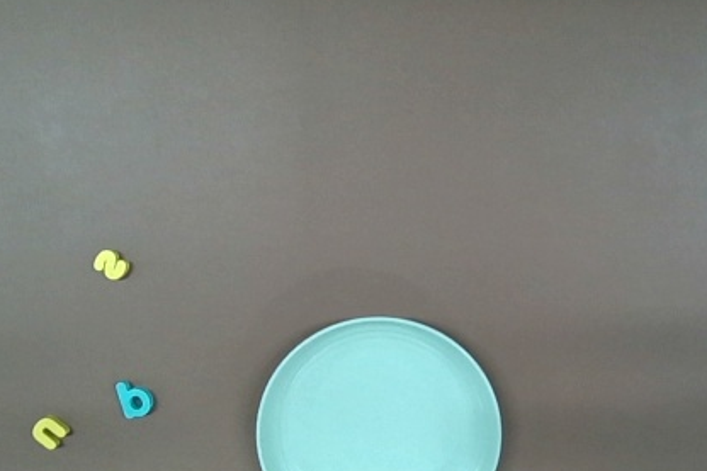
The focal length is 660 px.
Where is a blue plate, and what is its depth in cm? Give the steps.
Pixel: (381, 432)
Edge pixels: (257, 433), (500, 433)
Apparent size = 500 − 257 = 243 px
Physical size ≈ 19.8 cm
Distance = focal length × physical size ÷ apparent size = 660 × 19.8 ÷ 243 = 53.8 cm
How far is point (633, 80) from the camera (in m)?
0.514
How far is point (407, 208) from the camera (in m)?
0.528
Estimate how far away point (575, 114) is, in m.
0.518
